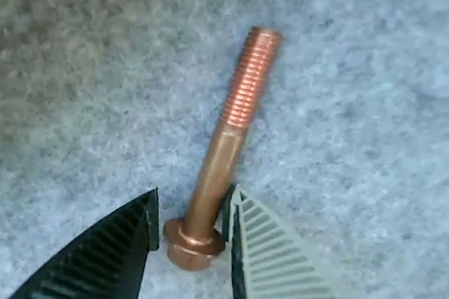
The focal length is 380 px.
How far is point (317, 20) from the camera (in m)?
0.101
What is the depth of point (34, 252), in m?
0.133
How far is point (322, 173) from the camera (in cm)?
11.8
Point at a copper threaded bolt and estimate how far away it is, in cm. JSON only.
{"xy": [233, 135], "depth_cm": 10.8}
